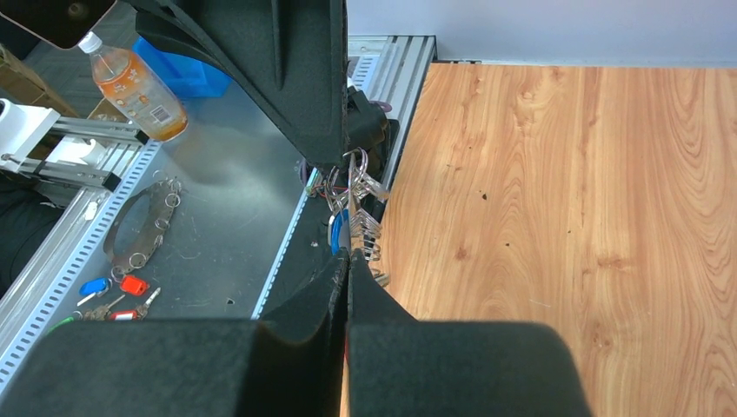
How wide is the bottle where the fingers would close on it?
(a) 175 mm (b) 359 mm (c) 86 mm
(c)
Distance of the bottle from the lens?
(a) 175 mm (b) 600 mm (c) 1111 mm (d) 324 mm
(b)
